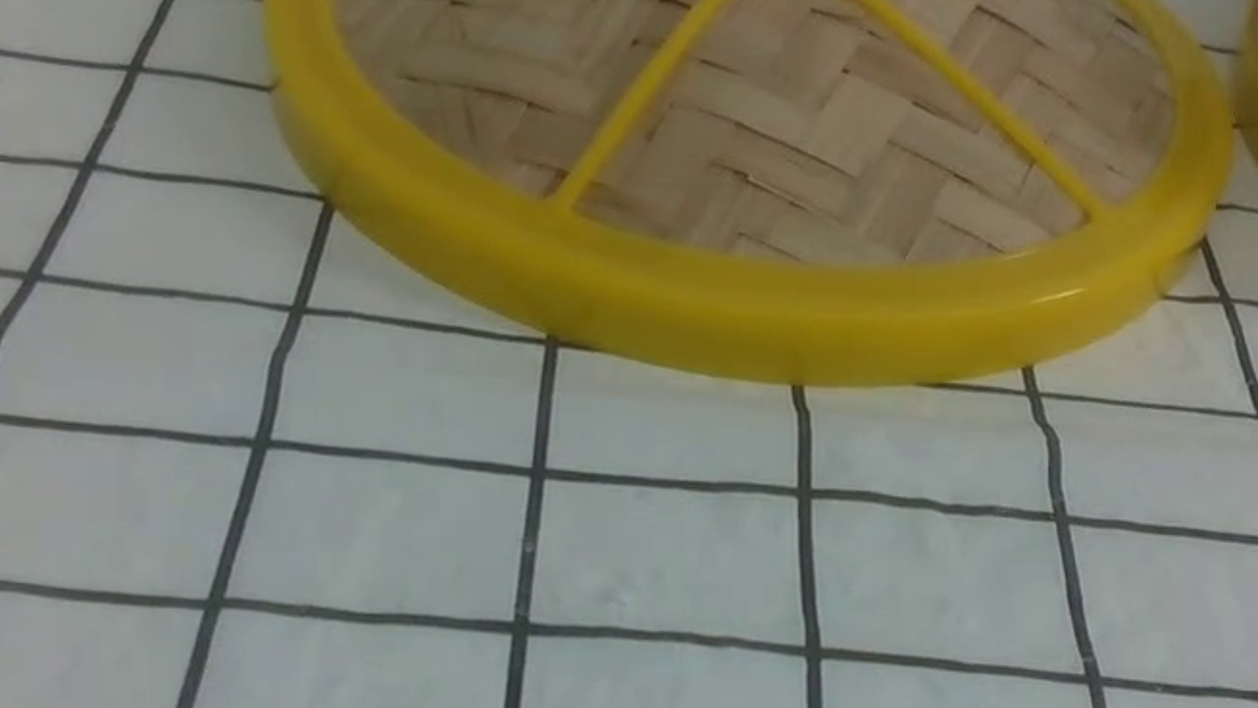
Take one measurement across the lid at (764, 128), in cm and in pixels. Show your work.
True size ≈ 20.4 cm
Edges: (293, 128), (1228, 128)
Size in the image = 1228 - 293 = 935 px
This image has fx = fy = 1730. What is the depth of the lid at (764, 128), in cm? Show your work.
Distance from the camera = focal length · true size / size in the image = 1730 · 20.4 / 935 = 37.7 cm
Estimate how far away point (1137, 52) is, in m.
0.40
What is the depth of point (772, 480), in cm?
30.6
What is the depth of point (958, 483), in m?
0.31
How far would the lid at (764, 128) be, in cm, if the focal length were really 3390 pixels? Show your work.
Distance from the camera = focal length · true size / size in the image = 3390 · 20.4 / 935 = 74.0 cm
